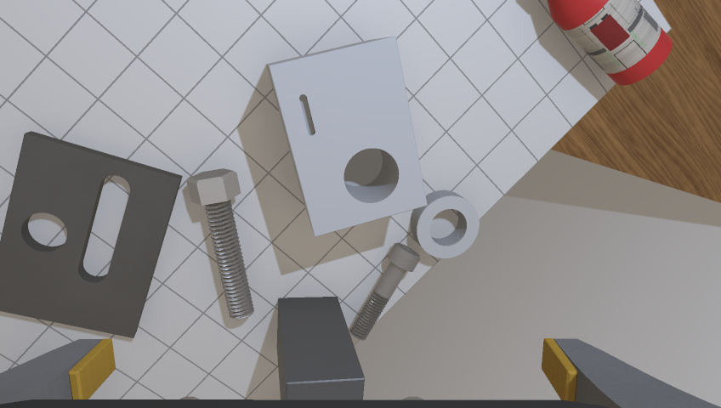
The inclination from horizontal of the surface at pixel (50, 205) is 0 degrees.
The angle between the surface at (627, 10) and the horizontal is 12 degrees.
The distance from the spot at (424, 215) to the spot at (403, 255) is 1.4 inches.
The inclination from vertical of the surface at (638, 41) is 81 degrees.
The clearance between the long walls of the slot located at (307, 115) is 0.2 inches.
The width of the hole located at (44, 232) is 1.2 inches.
